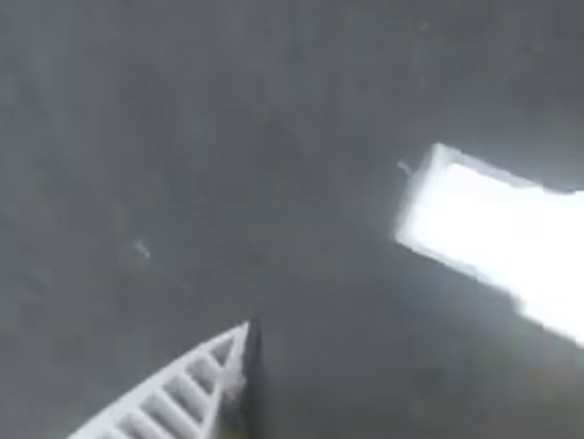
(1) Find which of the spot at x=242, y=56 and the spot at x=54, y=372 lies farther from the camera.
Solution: The spot at x=54, y=372.
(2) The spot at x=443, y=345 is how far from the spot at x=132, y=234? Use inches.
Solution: 2.2 inches.
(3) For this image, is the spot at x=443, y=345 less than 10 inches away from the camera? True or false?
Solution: True.
